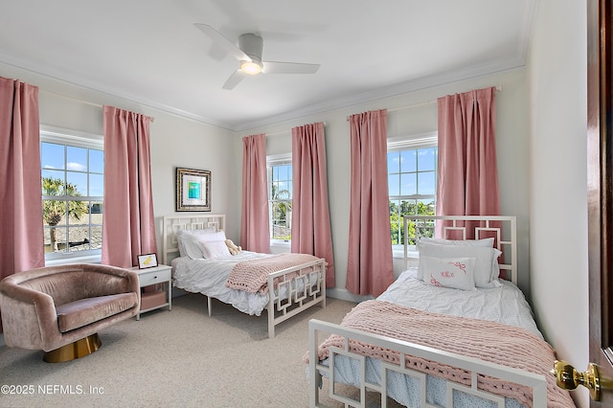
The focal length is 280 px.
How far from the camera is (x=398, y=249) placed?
369cm

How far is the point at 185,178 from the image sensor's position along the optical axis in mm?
4371

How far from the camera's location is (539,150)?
216cm

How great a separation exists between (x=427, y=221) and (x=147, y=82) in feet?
12.4

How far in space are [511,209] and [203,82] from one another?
3.70 meters

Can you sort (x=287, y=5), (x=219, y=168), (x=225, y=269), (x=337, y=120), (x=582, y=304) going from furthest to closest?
(x=219, y=168), (x=337, y=120), (x=225, y=269), (x=287, y=5), (x=582, y=304)

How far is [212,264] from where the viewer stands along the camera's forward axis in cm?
353

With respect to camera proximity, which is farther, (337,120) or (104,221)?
(337,120)

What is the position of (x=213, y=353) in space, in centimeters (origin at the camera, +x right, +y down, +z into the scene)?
(-84, 135, 257)

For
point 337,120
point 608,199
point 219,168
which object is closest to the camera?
point 608,199

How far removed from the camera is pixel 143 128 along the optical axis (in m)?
3.81

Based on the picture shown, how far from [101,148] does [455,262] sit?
4.23 m

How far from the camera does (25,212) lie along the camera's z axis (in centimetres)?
281

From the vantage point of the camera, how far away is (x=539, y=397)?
3.25 ft

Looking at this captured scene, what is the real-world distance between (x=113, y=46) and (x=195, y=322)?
293 centimetres

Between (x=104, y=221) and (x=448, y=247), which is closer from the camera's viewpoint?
(x=448, y=247)

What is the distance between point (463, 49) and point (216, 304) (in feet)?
13.6

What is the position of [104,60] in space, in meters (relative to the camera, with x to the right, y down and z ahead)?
(-2.04, -1.45, 2.88)

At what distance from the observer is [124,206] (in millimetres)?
3521

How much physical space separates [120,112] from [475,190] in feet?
14.1

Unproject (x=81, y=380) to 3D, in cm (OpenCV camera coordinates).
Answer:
(-172, 136, 218)

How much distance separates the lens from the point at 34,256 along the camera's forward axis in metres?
2.87

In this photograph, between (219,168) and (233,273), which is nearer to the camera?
(233,273)
